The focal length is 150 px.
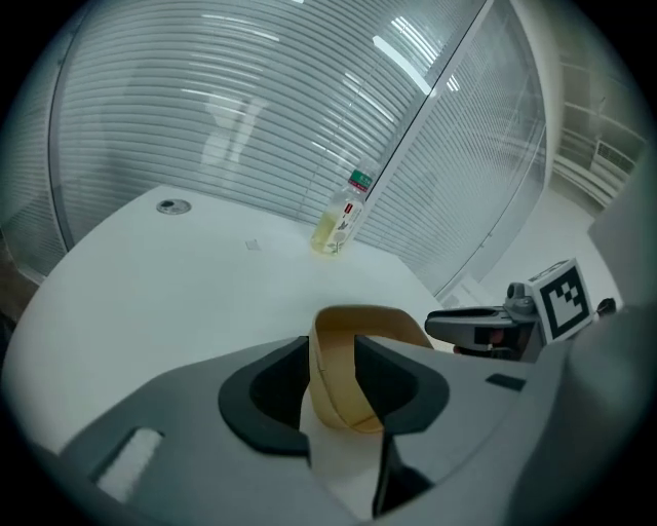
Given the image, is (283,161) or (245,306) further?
(283,161)

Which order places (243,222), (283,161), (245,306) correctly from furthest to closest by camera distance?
(283,161), (243,222), (245,306)

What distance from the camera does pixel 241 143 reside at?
260mm

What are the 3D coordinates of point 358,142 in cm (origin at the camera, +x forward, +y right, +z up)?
(33.5, 7.5, 30.8)

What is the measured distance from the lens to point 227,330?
0.123m

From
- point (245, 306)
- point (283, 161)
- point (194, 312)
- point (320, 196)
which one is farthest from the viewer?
point (320, 196)

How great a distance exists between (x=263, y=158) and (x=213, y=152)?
0.376 ft

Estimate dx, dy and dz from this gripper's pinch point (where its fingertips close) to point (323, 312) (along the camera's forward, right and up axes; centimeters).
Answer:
(3.4, -1.3, 0.5)

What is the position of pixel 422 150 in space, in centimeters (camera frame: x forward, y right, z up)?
(37.9, 29.0, 35.0)

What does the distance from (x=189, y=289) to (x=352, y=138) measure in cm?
44.1

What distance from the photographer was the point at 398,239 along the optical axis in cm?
59.0

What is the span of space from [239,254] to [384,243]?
0.510 meters

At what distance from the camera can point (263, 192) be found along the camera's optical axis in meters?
0.343

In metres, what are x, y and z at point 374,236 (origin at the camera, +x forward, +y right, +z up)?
(0.540, 0.161, 0.092)

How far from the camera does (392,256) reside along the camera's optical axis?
1.960 ft

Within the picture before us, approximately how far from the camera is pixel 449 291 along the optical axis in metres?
1.097

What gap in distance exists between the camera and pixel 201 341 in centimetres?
10.2

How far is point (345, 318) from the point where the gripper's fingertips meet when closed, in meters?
0.050

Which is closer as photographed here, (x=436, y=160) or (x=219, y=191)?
(x=219, y=191)

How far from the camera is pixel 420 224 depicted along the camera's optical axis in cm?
57.9

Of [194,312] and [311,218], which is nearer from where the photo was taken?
[194,312]

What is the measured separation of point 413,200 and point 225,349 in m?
0.625

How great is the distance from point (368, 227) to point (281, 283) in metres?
0.386

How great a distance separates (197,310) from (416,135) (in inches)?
22.48

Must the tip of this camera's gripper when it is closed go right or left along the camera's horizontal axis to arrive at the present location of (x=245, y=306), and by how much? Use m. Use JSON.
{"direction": "left", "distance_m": 0.098}

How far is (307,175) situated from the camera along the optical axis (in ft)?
1.164

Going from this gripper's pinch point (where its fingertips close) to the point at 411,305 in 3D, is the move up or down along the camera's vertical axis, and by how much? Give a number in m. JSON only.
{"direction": "down", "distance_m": 0.052}
